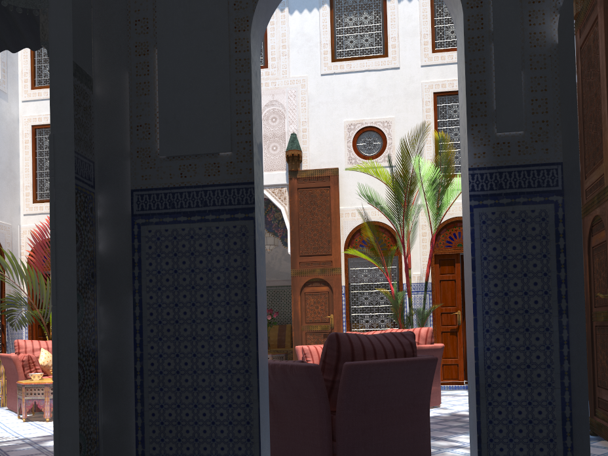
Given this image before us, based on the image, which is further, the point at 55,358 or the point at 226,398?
the point at 226,398

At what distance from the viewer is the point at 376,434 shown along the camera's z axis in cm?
248

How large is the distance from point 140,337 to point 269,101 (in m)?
5.36

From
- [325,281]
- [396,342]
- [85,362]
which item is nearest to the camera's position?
[85,362]

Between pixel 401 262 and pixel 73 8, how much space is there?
16.2ft

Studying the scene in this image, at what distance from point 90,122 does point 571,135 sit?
1577mm

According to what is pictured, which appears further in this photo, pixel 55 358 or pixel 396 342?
pixel 396 342

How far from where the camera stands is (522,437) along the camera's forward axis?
68.2 inches

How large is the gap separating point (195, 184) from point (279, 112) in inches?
200

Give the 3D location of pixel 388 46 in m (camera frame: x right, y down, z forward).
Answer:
(0.95, -2.03, 6.91)

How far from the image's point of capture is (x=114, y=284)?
201cm

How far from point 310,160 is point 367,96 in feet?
3.16

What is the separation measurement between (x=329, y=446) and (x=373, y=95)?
512cm

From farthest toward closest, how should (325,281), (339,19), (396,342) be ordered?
(339,19), (325,281), (396,342)

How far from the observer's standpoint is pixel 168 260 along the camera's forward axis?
1984mm

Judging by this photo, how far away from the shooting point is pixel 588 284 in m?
3.39

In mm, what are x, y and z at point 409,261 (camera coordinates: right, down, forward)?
(1060, 335, 5817)

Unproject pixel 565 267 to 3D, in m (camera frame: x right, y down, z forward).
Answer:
(0.82, 0.12, 1.81)

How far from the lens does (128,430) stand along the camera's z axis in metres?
1.91

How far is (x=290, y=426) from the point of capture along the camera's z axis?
2.57 m

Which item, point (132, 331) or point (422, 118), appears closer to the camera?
point (132, 331)

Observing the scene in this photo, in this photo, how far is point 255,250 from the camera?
6.40 ft

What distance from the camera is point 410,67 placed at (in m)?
6.84
